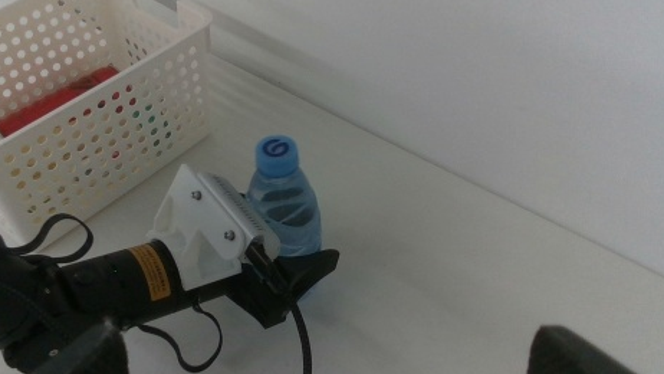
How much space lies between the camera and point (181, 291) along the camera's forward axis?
45.5 centimetres

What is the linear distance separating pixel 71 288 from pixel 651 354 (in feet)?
1.518

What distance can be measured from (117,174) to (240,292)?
21.6cm

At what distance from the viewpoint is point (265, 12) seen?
2.382 ft

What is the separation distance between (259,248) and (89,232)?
0.744 ft

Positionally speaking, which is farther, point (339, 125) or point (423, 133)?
point (339, 125)

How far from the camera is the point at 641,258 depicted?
0.622 meters

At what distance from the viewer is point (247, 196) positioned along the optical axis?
50.5cm

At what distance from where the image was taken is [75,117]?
0.534m

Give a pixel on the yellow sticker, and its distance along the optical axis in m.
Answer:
[151, 274], 0.441 m

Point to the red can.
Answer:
[55,98]

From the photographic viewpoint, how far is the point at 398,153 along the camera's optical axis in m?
0.715

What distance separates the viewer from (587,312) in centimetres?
58.3

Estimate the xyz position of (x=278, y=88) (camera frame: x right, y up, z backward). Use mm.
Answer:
(-65, 119, -785)

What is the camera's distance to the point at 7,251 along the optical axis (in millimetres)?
363

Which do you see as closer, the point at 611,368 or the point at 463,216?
the point at 611,368

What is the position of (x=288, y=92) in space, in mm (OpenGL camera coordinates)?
(-53, 113, -781)

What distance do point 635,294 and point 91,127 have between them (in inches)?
19.84

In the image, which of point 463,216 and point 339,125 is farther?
point 339,125
